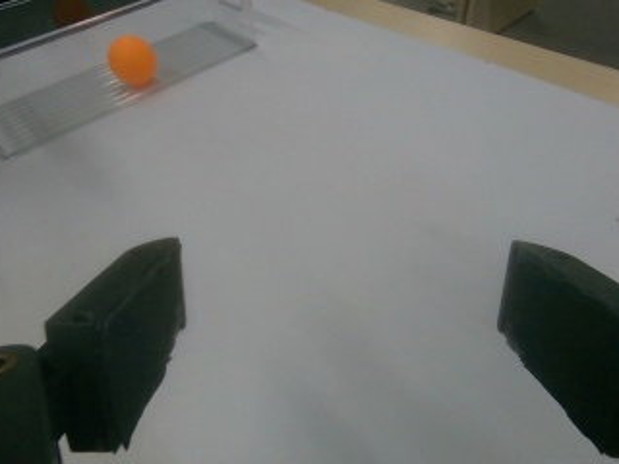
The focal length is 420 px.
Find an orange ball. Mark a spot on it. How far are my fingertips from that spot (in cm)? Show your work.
Where the fingertips would meet: pixel (335, 264), depth ≈ 11.2 cm
Orange ball: pixel (130, 53), depth ≈ 34.5 cm
Forward = object depth − fingertip depth = 34.5 − 11.2 = 23.3 cm
Right of the fingertips ≈ -15.1 cm
Down from the fingertips ≈ -15.7 cm
Total distance = √(forward² + right² + down²) = √(23.3² + (-15.1)² + (-15.7)²) = 31.9 cm
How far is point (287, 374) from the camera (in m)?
0.194
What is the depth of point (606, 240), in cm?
23.1
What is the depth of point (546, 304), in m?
0.082
